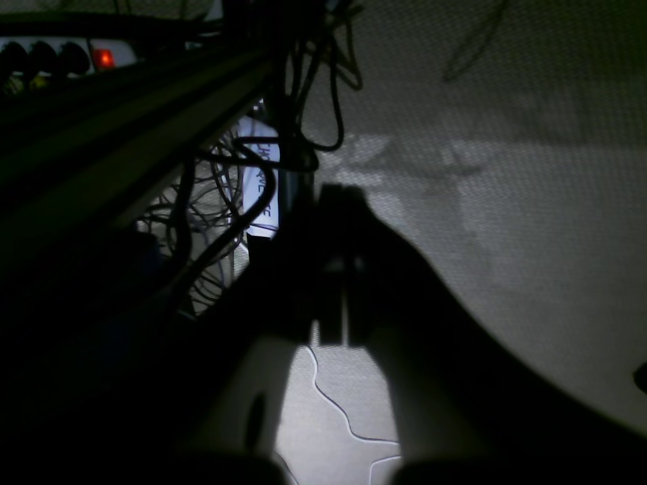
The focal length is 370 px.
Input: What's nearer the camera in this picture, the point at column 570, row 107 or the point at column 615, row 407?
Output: the point at column 570, row 107
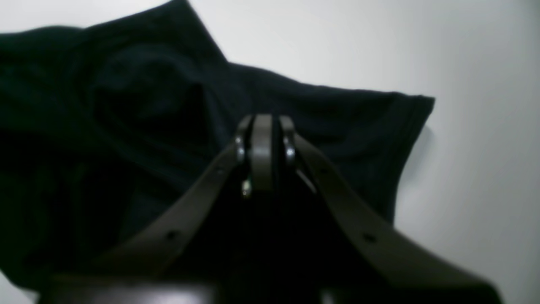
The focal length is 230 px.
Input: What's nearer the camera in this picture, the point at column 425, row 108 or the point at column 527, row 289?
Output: the point at column 425, row 108
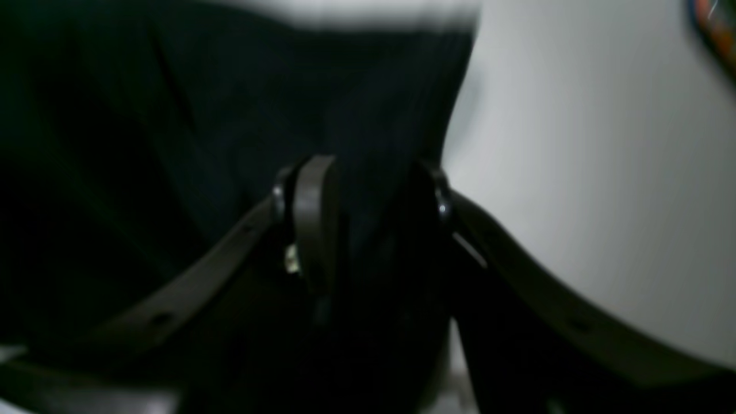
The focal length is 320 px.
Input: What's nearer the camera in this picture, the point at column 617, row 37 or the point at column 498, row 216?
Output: the point at column 498, row 216
